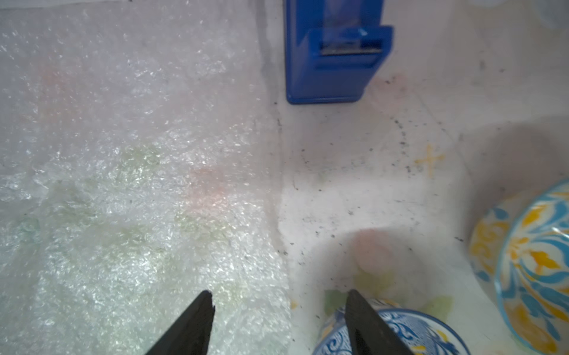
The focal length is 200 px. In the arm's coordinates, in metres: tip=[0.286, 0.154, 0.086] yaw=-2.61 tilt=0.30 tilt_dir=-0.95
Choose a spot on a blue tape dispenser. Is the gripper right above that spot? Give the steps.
Blue tape dispenser: pixel (335, 52)
Where the gripper would land: (283, 227)
Offset right in the image ≈ 0.024 m
Offset up in the image ≈ 0.109 m
Image right, in the arm's axes = (cos(yaw), sin(yaw)) = (cos(-2.61), sin(-2.61)) = (-0.862, -0.507)
Image up, in the arm's axes = (-sin(yaw), cos(yaw)) = (0.507, -0.862)
Move = offset right × image right + offset up × image up = 0.024 × (-0.862, -0.507) + 0.109 × (0.507, -0.862) = (0.035, -0.106) m
Target = tip + move = (0.286, 0.154) + (0.035, -0.106) = (0.321, 0.048) m
Distance to move = √(0.035² + (-0.106)²) = 0.112 m
Lined up (within 0.02 m)? 0.112 ≥ 0.02, so no
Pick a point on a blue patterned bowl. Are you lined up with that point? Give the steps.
Blue patterned bowl: pixel (416, 335)
Where the gripper would land: (283, 227)
Offset right in the image ≈ 0.094 m
Offset up in the image ≈ -0.054 m
Image right, in the arm's axes = (cos(yaw), sin(yaw)) = (cos(-2.61), sin(-2.61)) = (-0.862, -0.507)
Image up, in the arm's axes = (-sin(yaw), cos(yaw)) = (0.507, -0.862)
Move = offset right × image right + offset up × image up = 0.094 × (-0.862, -0.507) + (-0.054) × (0.507, -0.862) = (-0.108, -0.001) m
Target = tip + move = (0.286, 0.154) + (-0.108, -0.001) = (0.178, 0.153) m
Distance to move = √((-0.108)² + (-0.001)²) = 0.108 m
Lined up (within 0.02 m)? 0.108 ≥ 0.02, so no
